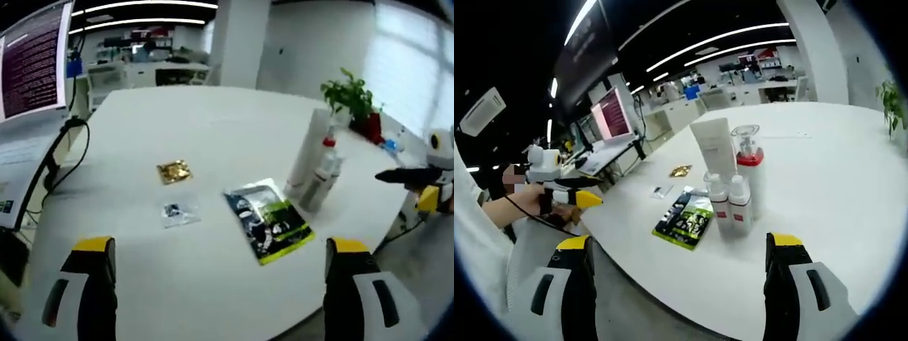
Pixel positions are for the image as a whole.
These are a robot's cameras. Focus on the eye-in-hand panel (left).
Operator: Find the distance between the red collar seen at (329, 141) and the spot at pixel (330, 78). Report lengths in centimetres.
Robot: Roughly 268.9 cm
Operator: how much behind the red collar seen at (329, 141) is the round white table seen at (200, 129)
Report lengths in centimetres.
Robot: Roughly 24.1 cm
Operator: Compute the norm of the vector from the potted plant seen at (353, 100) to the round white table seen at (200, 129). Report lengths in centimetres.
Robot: Roughly 89.4 cm
